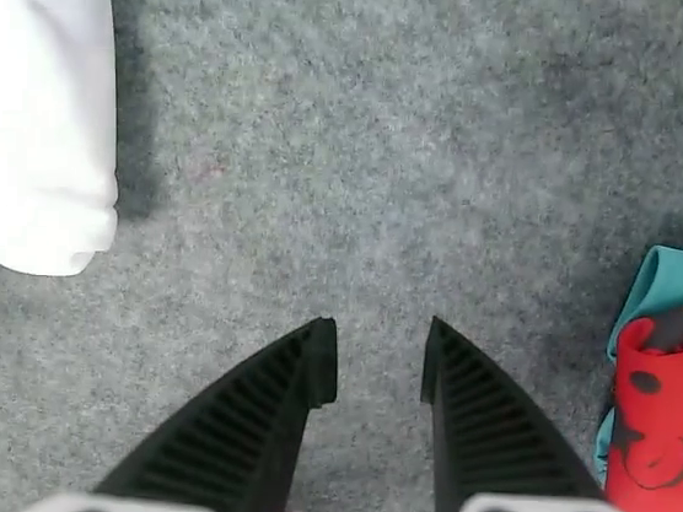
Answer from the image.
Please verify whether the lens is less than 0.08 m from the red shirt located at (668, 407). No.
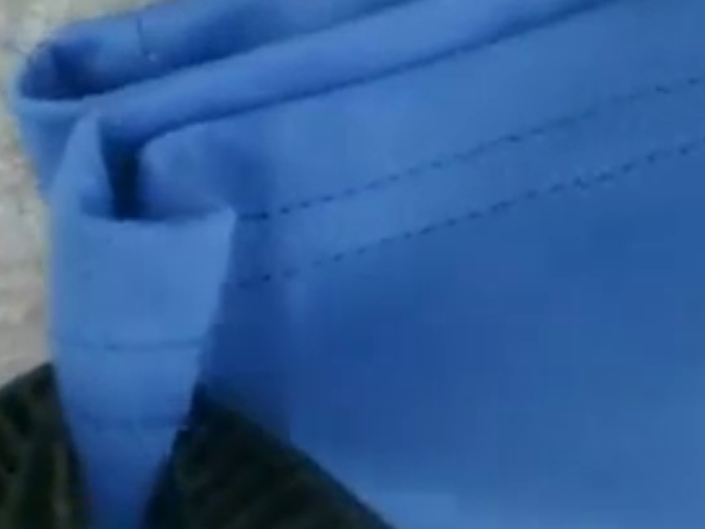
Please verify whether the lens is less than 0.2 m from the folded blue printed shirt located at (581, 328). Yes.
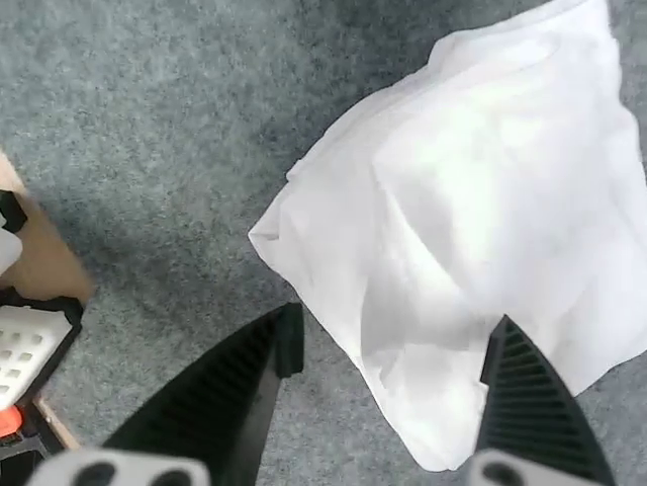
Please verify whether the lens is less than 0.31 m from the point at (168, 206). Yes.
